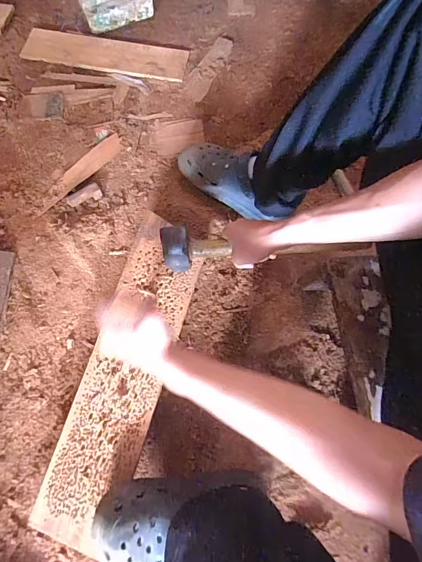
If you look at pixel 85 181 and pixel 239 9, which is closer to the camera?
pixel 85 181

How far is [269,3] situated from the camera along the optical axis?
868mm

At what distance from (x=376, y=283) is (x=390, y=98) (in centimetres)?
26.1

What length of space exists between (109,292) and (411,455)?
485 mm

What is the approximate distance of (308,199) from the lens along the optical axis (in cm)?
76.6

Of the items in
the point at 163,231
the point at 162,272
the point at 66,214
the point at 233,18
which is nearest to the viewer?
the point at 163,231

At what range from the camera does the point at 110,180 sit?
2.266 ft

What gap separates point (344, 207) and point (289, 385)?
0.214 meters

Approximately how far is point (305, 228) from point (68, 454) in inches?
18.49

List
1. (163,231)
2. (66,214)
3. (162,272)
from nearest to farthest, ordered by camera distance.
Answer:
(163,231), (162,272), (66,214)

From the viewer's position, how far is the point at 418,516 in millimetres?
285

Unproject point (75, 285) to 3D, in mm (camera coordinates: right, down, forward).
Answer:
(-258, 2, 618)

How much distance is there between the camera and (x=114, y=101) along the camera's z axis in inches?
28.41

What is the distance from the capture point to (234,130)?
0.778m

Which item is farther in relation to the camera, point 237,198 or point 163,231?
point 237,198

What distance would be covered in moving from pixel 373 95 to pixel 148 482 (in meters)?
0.596

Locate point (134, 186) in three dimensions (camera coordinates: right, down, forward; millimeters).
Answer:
(-165, -207, 686)

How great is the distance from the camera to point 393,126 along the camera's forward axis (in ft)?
1.449

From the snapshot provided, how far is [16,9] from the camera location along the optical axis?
76.5cm

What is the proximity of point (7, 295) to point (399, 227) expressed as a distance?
604mm

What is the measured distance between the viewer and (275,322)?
67.9 cm

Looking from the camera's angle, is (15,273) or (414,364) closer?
(414,364)

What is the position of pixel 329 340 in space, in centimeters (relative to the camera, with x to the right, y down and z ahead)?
(19.9, 9.2, 69.3)
